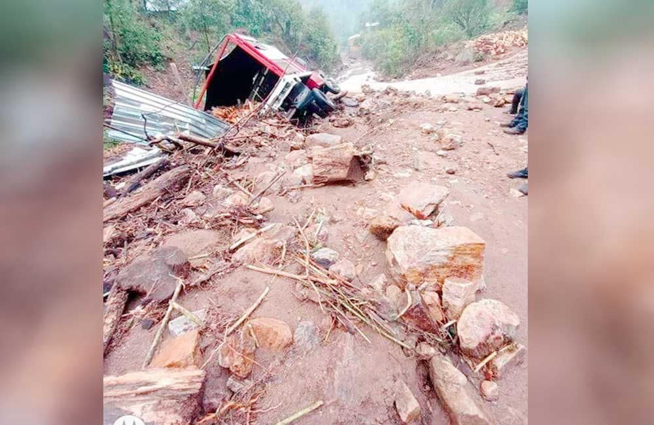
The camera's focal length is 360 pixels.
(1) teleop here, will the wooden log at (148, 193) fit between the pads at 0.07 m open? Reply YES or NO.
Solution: NO.
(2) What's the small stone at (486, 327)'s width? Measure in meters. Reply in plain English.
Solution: About 0.28 m across.
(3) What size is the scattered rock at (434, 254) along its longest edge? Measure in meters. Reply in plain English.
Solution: close to 0.56 m
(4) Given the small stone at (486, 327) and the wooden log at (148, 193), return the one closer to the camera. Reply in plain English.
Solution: That's the small stone.
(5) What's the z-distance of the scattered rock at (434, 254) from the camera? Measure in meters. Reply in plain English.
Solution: Close to 2.06 m.
